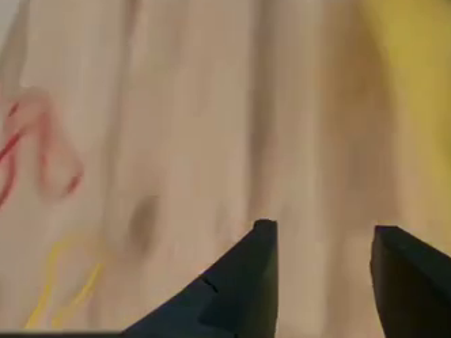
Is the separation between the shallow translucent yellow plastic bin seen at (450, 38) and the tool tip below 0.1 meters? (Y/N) N
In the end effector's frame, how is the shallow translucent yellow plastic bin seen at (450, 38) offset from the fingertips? 0.082 meters right, 0.033 meters up, 0.165 meters forward
